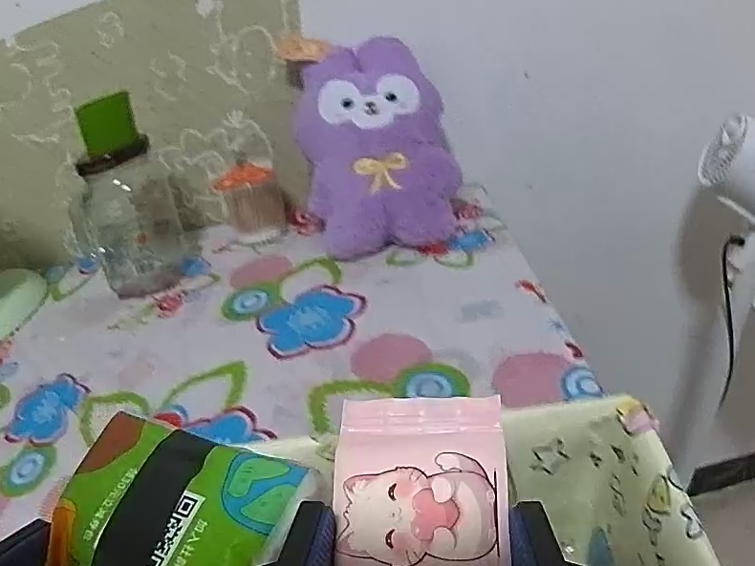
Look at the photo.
Q1. Could you tell me the width of the purple plush toy at x=368, y=112? Round it.
A1. 12 centimeters

